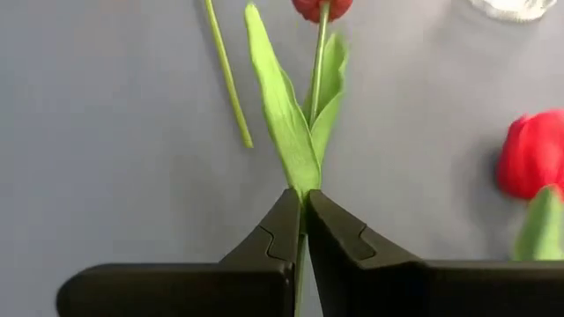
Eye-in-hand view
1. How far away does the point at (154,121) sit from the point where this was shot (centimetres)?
17.3 centimetres
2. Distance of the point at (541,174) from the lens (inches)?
5.4 inches
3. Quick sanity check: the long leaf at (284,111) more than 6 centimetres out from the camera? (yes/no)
Yes
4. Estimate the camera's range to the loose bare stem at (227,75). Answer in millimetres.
186 millimetres
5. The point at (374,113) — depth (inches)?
7.2 inches
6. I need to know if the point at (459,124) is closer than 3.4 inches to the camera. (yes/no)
No
